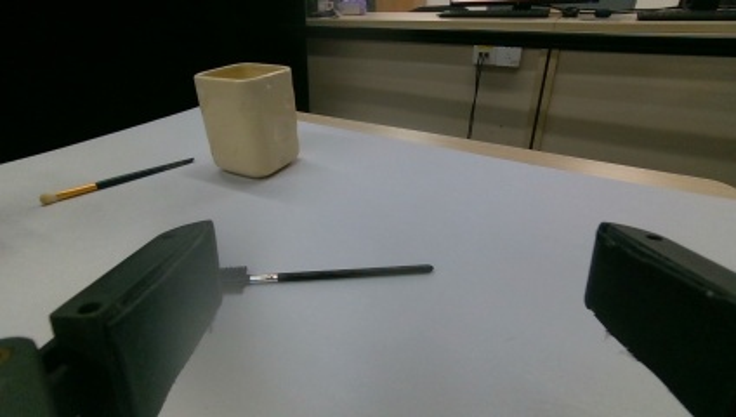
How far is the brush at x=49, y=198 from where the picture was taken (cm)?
38.7
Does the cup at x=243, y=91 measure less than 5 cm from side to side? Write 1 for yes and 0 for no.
0
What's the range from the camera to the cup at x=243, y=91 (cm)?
36.9
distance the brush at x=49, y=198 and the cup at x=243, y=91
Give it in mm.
234
